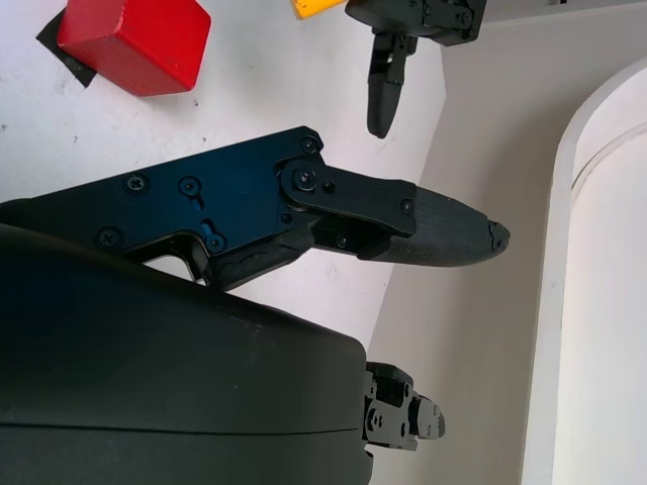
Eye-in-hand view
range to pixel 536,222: 0.893 m
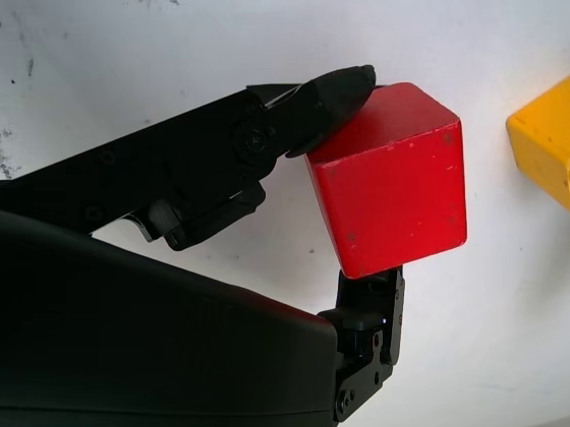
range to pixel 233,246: 0.244 m
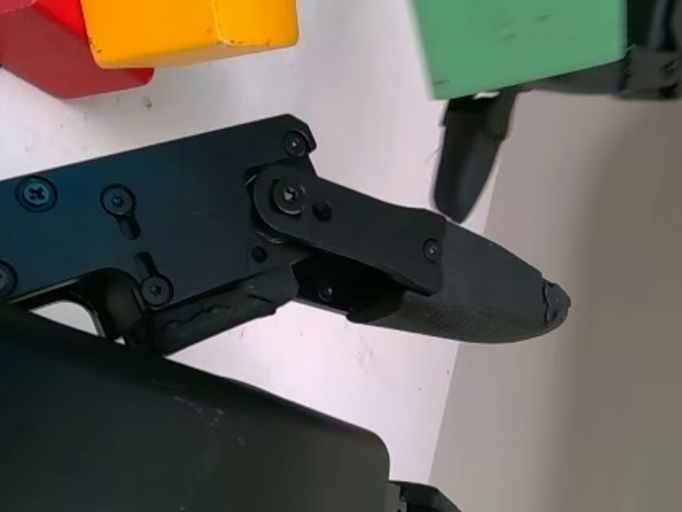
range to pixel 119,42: 0.192 m
